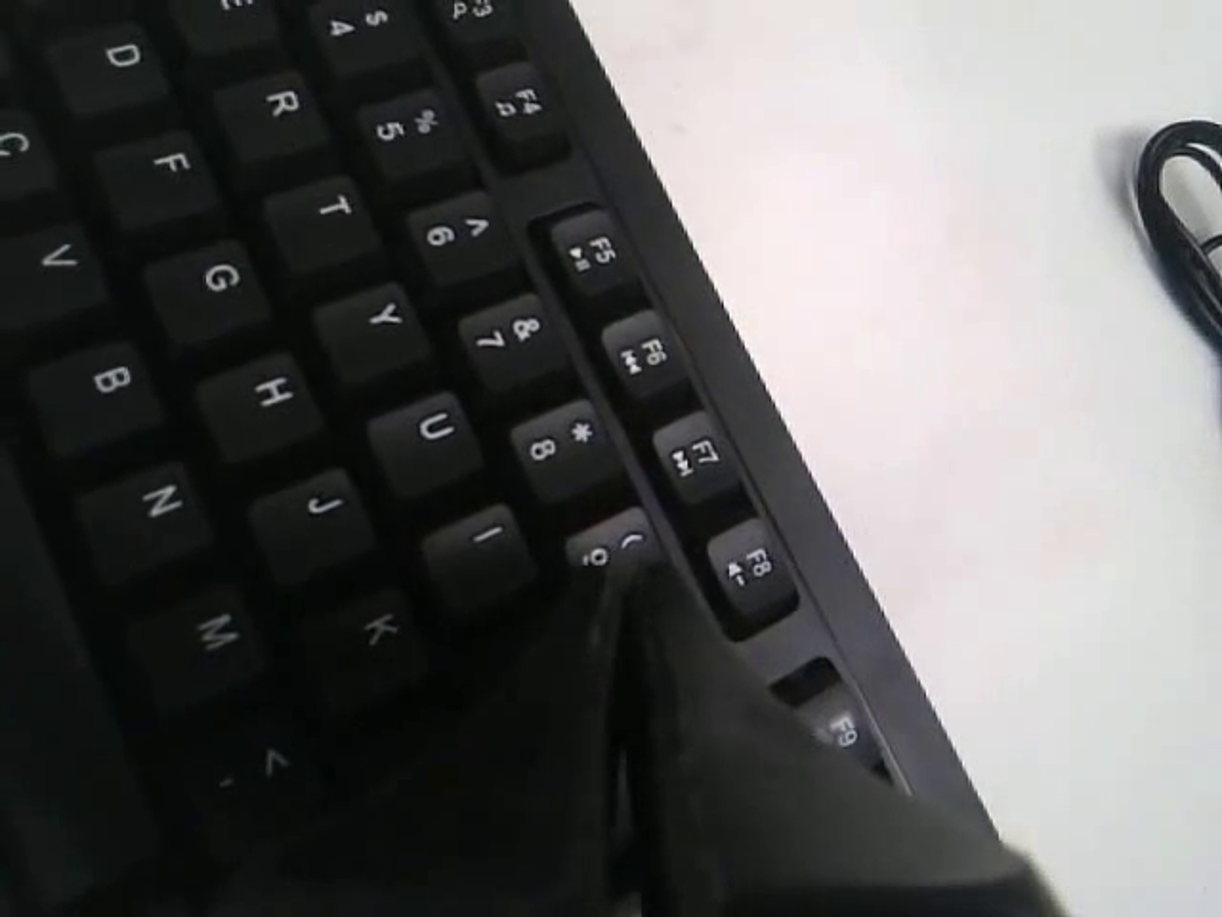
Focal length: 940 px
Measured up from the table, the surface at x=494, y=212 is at 22 millimetres.
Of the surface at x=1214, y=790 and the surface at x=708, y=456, the surface at x=708, y=456 is higher.
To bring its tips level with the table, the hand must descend 42 millimetres.
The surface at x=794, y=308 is 0 millimetres above the table.
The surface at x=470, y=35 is 22 millimetres above the table.
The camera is 161 millimetres above the table.
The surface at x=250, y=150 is 21 millimetres above the table.
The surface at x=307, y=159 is 20 millimetres above the table.
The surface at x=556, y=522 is 23 millimetres above the table.
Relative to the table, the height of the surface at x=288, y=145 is 21 millimetres.
